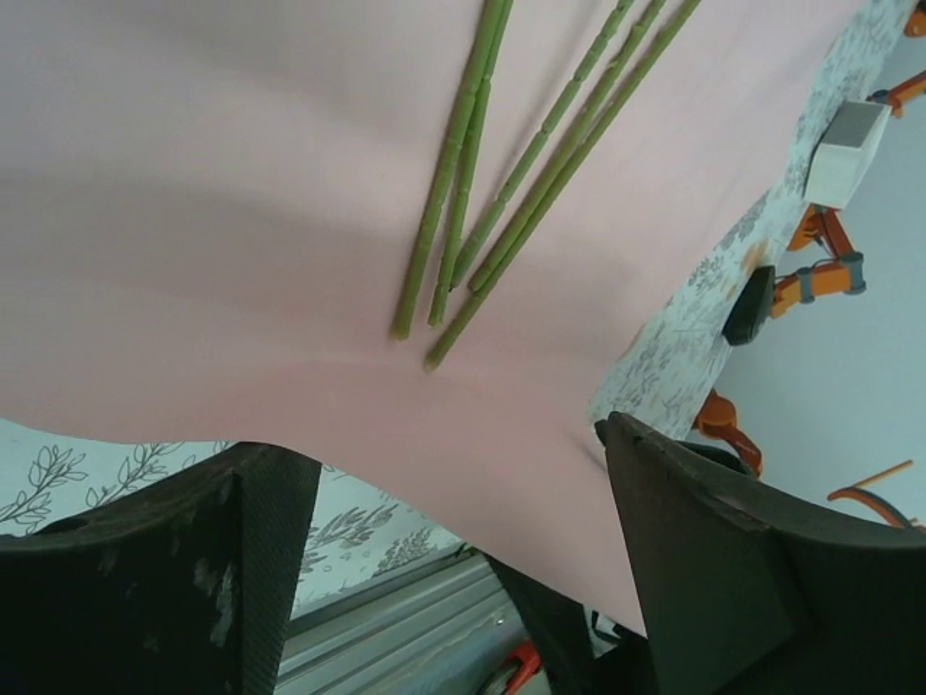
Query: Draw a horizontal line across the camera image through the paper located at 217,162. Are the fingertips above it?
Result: No.
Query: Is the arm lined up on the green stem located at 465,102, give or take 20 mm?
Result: no
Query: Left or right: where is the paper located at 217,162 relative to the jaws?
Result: Going by the photo, left.
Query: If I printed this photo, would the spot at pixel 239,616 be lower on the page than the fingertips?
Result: Yes.
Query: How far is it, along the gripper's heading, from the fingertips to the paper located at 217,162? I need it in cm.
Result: The paper located at 217,162: 4.2 cm.
